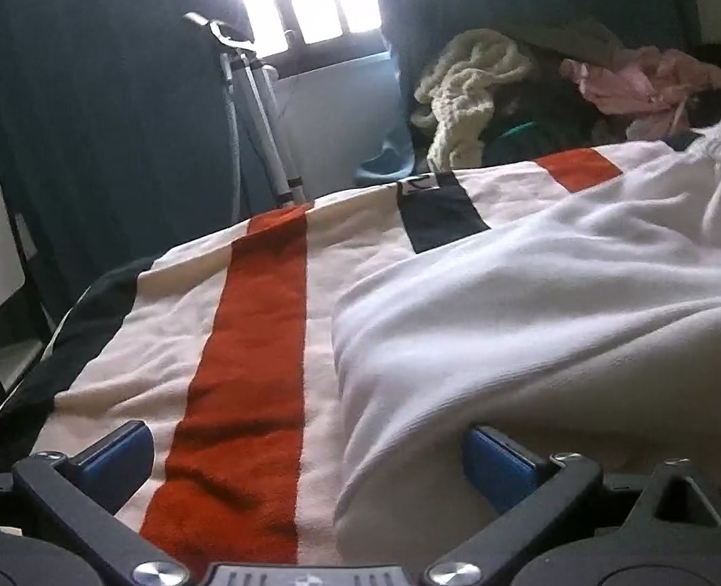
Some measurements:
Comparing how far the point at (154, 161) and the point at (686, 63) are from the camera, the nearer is the point at (686, 63).
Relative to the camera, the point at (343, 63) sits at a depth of 5 ft.
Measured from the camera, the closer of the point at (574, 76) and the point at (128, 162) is the point at (574, 76).
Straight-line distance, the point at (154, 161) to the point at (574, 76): 5 ft.
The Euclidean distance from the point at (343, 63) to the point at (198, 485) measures 5 ft.
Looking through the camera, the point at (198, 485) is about 1 ft away.
